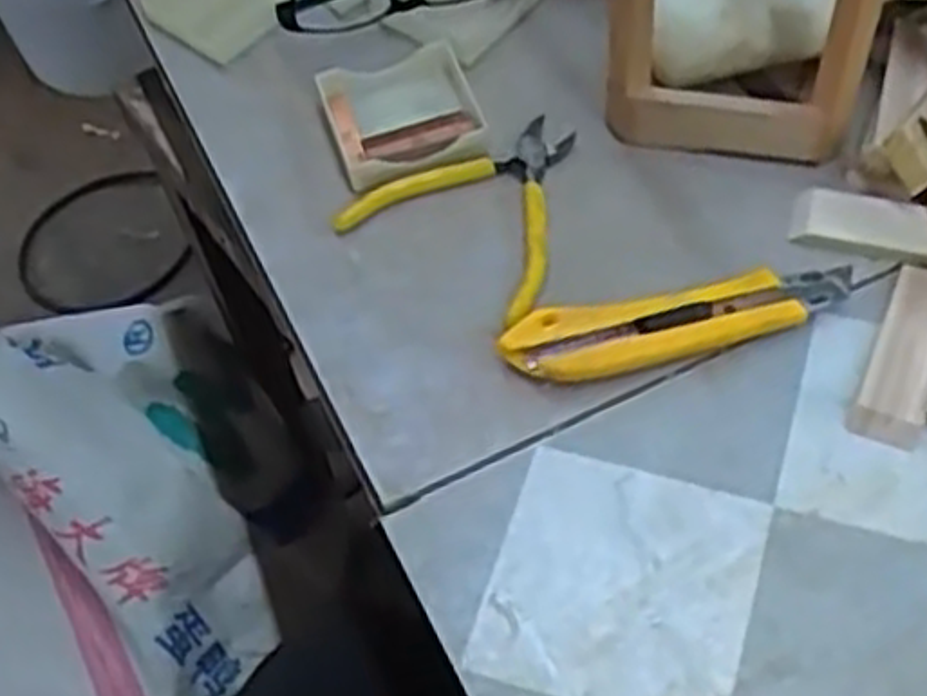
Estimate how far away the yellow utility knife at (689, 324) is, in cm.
54.9
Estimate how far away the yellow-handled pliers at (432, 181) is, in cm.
59.7
